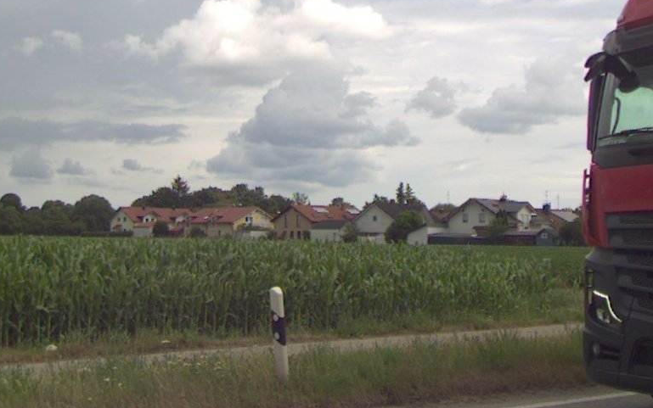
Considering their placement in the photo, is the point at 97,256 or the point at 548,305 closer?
the point at 97,256

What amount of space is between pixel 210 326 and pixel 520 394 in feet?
24.2

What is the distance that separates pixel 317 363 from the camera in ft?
26.4

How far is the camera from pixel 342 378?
7.55 m

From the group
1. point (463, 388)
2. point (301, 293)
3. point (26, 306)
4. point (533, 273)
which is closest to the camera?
point (463, 388)

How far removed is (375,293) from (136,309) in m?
5.77

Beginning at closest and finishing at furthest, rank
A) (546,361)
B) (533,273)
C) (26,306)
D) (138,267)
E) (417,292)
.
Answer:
(546,361), (26,306), (138,267), (417,292), (533,273)

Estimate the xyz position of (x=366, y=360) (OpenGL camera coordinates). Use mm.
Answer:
(355, -1458, -8132)

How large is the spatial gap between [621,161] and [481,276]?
1099 centimetres

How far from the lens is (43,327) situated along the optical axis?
14.0 meters

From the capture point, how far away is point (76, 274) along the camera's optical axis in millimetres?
13490

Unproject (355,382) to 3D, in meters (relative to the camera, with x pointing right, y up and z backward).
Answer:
(0.24, -1.55, -7.61)

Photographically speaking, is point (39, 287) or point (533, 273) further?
point (533, 273)

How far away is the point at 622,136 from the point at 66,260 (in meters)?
9.23

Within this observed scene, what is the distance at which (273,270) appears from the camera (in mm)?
15340

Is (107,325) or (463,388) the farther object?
(107,325)

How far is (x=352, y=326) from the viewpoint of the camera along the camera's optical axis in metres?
14.8

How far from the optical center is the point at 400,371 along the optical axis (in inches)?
315

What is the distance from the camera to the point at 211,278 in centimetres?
1455

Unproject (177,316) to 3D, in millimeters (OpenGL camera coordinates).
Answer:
(-2714, -1964, -14884)

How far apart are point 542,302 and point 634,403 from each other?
37.1 feet

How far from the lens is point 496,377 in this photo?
848 cm

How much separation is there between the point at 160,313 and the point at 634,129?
337 inches
